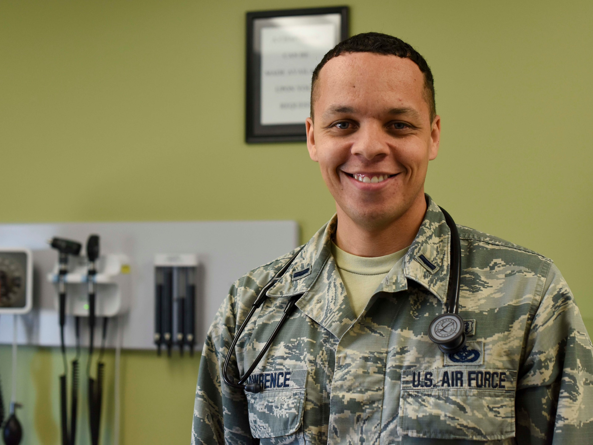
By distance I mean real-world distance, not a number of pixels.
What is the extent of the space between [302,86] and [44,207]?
89 cm

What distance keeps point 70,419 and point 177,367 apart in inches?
14.4

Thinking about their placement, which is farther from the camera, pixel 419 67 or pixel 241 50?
pixel 241 50

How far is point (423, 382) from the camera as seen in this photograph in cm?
80

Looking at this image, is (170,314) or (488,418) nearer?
(488,418)

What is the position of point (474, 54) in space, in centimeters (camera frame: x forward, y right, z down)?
(146, 49, -47)

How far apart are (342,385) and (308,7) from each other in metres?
1.13

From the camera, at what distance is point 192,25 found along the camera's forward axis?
1.59 metres

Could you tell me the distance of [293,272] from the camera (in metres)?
1.01

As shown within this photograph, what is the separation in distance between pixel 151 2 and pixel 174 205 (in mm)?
632

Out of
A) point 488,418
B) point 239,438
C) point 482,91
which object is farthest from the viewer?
point 482,91

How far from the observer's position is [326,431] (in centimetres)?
85

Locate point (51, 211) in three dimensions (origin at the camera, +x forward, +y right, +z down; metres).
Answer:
(1.65, -0.77, -0.03)

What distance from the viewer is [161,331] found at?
5.02 feet

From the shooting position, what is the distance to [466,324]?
0.81 meters

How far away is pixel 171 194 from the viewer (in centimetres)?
159

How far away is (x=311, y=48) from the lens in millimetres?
1525

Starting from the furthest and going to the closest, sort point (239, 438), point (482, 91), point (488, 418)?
point (482, 91)
point (239, 438)
point (488, 418)

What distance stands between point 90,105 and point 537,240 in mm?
1382

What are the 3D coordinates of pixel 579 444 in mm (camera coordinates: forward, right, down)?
(718, 386, 303)

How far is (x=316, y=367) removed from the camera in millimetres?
871

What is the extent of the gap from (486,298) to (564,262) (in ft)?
2.36

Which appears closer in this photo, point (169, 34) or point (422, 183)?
point (422, 183)
